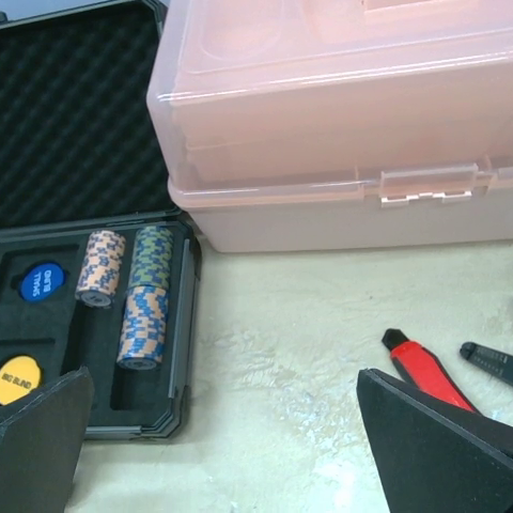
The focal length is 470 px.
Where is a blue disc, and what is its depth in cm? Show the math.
Location: (45, 278)
Opposite edges: (23, 298), (59, 266)
Size in pixels = sqrt((59 - 23)**2 + (298 - 266)**2) = 48 px
Physical size ~ 4.9 cm
Distance = focal length * physical size / size in pixels = 470 * 4.9 / 48 = 48.0 cm
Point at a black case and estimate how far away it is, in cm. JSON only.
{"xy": [11, 98], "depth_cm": 48.7}
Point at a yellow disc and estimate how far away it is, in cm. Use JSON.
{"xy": [17, 379], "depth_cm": 44.0}
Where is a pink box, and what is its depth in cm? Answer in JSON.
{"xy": [372, 123], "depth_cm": 33.6}
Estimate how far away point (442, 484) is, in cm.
9.0
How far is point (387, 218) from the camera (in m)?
0.412
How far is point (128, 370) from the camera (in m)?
0.420
